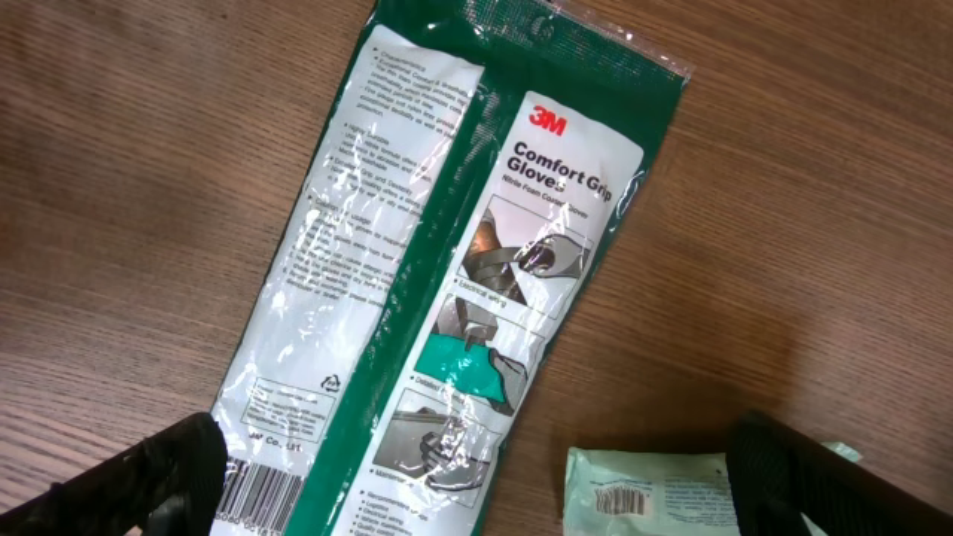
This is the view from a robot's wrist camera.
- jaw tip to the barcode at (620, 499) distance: 0.168m
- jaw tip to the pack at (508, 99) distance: 0.155m
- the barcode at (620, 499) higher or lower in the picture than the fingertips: lower
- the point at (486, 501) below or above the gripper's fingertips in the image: below
